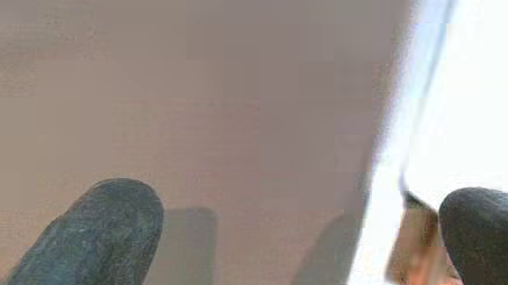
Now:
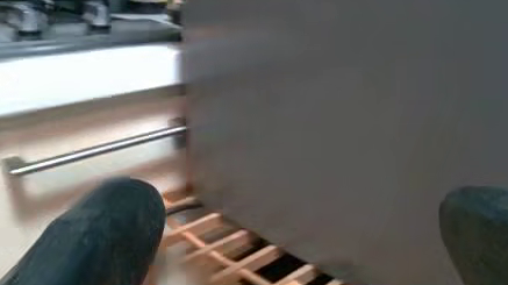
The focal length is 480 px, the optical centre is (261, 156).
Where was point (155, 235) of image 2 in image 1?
on the gripper
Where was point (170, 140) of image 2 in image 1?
out of view
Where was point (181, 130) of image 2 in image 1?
out of view
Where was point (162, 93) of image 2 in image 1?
out of view
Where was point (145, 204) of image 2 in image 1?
on the gripper
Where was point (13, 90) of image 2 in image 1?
out of view
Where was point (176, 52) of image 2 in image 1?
out of view
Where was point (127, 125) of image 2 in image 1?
out of view
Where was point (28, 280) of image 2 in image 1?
on the gripper
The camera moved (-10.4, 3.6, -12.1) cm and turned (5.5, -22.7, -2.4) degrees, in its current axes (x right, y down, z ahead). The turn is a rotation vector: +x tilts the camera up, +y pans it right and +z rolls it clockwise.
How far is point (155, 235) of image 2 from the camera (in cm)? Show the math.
Same point in image 1: it moves with the camera, so can't triangulate
Depth by eye ≈ 9.8 cm
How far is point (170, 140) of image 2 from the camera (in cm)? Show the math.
Same point in image 1: out of view, so can't triangulate
Depth by eye ≈ 55.6 cm
